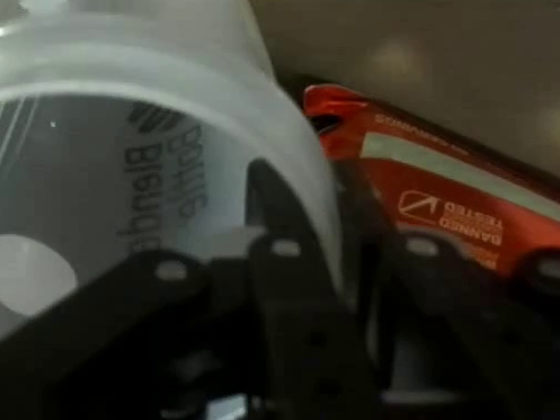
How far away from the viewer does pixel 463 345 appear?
10.5cm

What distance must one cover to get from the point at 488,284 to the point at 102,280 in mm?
56

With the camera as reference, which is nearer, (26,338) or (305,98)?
(26,338)

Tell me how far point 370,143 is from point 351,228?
0.599 ft

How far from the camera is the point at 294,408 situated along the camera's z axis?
0.293 ft

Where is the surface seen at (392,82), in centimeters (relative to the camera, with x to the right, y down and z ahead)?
(4.6, -5.3, 34.8)

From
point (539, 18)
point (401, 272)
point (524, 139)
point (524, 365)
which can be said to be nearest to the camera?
point (524, 365)

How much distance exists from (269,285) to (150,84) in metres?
0.05

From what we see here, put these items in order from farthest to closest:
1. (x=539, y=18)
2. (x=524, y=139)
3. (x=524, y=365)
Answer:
(x=524, y=139) → (x=539, y=18) → (x=524, y=365)

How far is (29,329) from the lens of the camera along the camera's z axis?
0.347 feet

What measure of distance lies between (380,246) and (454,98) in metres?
0.22

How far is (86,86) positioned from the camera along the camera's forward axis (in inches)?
5.81

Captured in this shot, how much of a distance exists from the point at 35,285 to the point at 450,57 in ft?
0.64

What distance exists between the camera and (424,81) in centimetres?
34.2

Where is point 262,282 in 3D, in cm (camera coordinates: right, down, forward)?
(-0.3, 1.0, 12.1)

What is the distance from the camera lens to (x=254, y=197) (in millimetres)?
159

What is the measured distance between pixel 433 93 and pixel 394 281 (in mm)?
225

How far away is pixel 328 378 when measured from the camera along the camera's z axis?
9.5 cm

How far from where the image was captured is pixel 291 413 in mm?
88

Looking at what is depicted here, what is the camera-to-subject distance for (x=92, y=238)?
211 millimetres

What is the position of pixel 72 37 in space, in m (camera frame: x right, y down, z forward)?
(-0.039, -0.033, 0.149)

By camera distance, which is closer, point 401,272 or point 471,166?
point 401,272

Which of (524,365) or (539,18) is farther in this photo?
(539,18)
